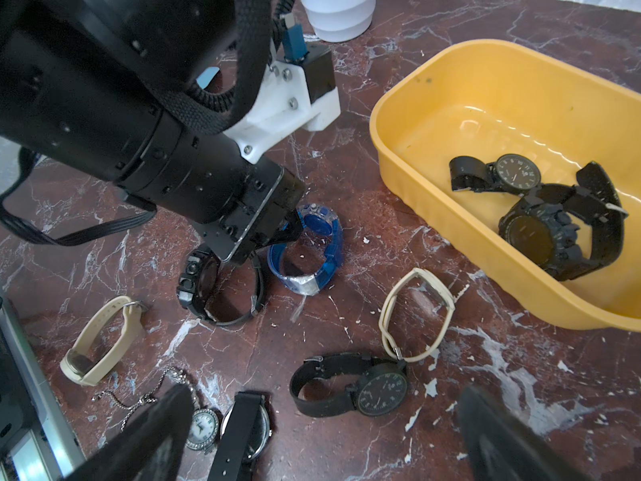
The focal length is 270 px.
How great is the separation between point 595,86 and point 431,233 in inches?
6.40

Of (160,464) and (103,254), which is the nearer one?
(160,464)

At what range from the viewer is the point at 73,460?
9.00 inches

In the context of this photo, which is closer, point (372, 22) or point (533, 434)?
point (533, 434)

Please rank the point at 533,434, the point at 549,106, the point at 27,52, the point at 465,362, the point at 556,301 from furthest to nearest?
the point at 549,106 > the point at 465,362 > the point at 556,301 > the point at 27,52 > the point at 533,434

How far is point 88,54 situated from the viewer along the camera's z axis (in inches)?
4.20

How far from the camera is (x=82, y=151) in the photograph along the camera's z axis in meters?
0.118

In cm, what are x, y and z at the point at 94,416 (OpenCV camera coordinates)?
(-20.1, 14.6, 24.1)

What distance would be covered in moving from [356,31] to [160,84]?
38.2 centimetres

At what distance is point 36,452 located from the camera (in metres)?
0.236

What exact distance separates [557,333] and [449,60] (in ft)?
0.807

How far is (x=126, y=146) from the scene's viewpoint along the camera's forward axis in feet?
0.409

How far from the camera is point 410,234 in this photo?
0.260 m

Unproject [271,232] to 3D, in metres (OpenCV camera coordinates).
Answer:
(-0.032, -0.005, 0.177)

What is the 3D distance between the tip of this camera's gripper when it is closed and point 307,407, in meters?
0.112

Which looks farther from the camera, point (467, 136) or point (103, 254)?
point (103, 254)

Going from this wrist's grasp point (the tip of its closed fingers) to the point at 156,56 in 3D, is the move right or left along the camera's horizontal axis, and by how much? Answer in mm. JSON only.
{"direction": "left", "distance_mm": 61}

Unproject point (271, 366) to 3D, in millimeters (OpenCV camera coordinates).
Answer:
(-42, 101, 232)

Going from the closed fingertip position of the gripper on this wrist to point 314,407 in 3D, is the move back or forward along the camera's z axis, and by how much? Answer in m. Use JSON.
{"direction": "forward", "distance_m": 0.094}

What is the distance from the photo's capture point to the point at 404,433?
0.642 ft

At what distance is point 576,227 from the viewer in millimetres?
180

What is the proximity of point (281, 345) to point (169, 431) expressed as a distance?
0.526ft

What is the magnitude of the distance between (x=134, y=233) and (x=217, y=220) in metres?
0.210

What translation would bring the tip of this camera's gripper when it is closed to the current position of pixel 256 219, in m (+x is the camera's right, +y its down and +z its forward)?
(-0.040, -0.063, 0.069)

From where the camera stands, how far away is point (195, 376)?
240 mm

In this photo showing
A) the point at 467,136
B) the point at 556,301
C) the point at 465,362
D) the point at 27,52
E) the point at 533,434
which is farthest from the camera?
the point at 467,136

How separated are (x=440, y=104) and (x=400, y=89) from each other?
0.074 m
